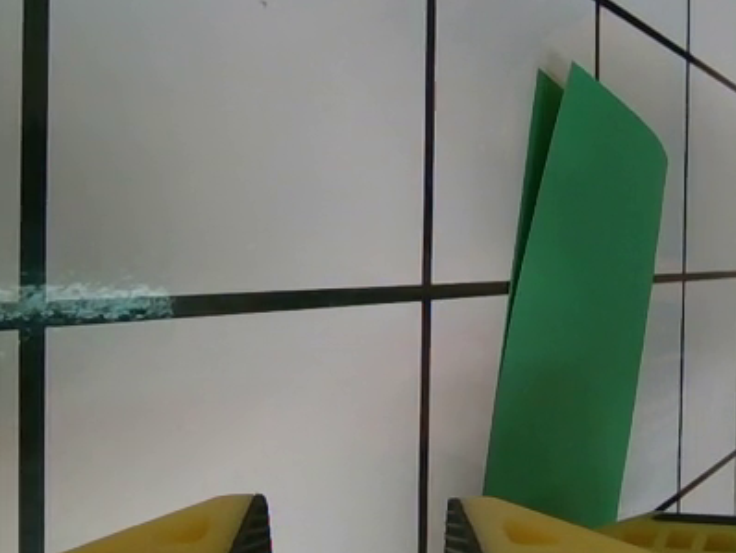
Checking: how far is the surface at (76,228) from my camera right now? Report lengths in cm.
11.2 cm
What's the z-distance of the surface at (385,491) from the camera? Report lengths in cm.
17.3 cm
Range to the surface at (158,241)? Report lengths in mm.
123 mm
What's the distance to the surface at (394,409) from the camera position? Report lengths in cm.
17.5 cm
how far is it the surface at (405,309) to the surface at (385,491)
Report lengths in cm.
4.3 cm
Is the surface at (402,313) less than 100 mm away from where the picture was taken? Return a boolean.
False
